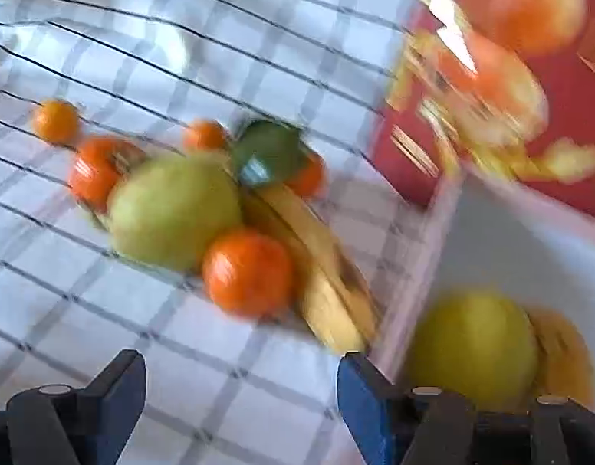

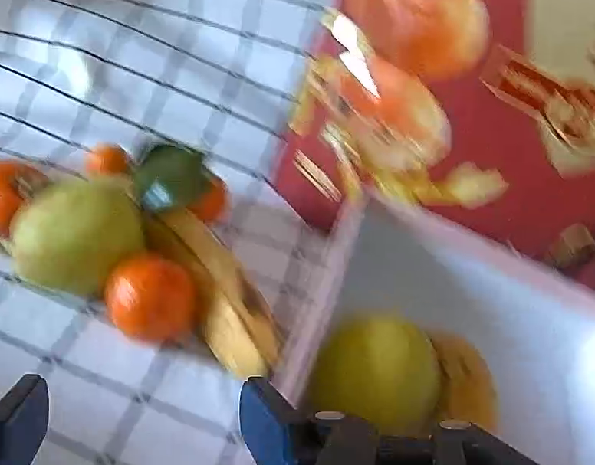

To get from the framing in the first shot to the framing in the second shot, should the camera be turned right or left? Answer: right
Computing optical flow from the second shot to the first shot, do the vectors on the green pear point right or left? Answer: right
